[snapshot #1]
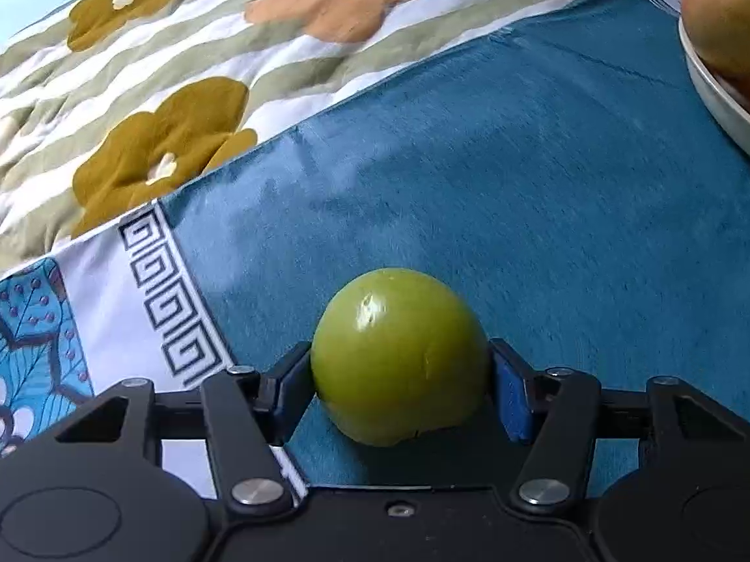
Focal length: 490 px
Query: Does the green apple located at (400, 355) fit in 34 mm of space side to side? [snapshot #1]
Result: Nope
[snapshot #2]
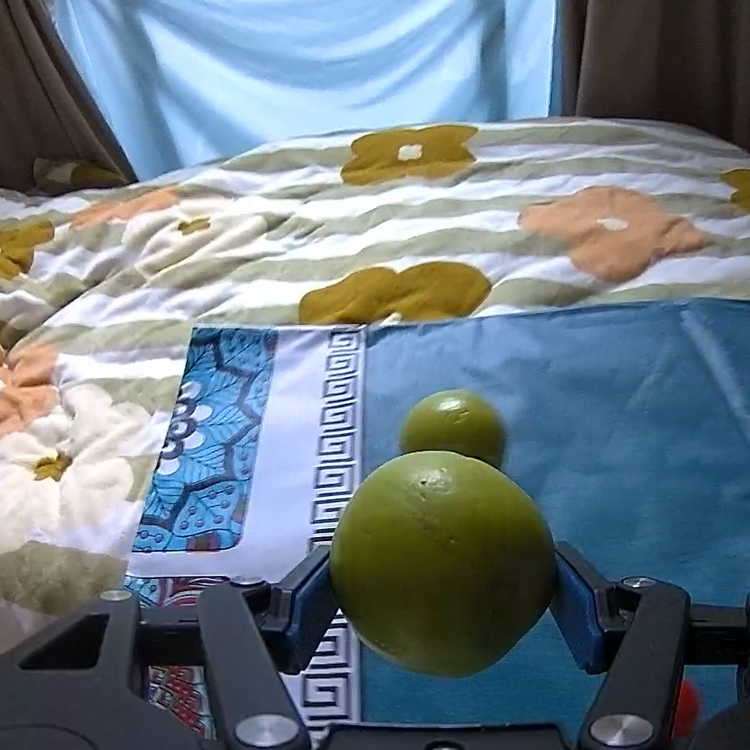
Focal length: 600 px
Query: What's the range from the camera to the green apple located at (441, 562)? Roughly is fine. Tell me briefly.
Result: Around 116 mm.
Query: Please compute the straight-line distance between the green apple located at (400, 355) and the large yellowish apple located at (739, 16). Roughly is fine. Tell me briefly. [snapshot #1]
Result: About 236 mm.
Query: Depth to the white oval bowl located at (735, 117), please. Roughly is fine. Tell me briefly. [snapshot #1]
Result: Its depth is about 208 mm.
